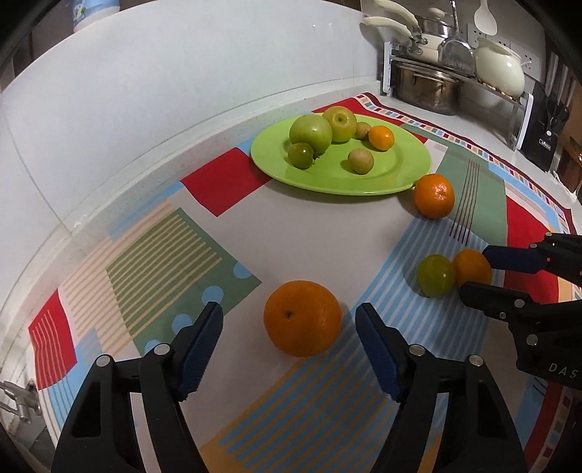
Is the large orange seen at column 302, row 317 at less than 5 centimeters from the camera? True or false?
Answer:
False.
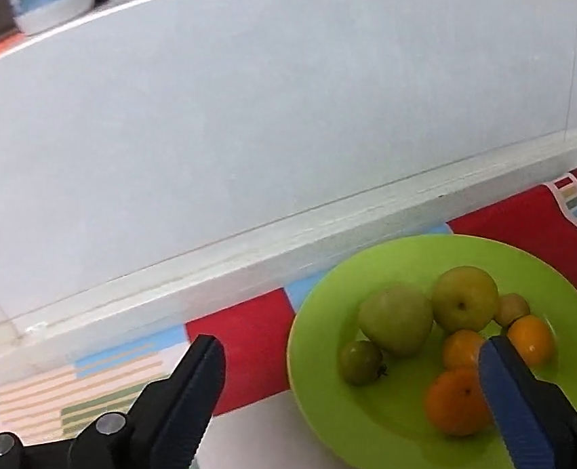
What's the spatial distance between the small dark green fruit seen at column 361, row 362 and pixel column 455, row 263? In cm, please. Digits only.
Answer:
12.6
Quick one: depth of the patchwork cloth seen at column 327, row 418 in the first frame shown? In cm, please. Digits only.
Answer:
9.4
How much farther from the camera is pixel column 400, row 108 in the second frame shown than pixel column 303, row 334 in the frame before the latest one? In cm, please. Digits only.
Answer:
20.7
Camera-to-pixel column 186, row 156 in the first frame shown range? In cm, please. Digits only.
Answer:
22.9
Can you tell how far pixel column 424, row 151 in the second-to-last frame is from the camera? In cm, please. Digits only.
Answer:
22.1
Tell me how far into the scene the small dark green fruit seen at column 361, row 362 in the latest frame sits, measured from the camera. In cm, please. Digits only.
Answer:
24.7
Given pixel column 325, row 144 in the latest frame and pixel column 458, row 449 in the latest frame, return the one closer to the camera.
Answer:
pixel column 458, row 449 in the latest frame
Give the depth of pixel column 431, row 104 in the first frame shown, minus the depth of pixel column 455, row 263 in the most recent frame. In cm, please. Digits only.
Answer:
6.7
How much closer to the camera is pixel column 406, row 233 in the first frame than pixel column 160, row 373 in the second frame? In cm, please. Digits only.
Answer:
12.7
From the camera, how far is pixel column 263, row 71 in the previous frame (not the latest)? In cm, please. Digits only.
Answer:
24.6
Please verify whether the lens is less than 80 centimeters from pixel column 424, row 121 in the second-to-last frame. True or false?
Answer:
True.
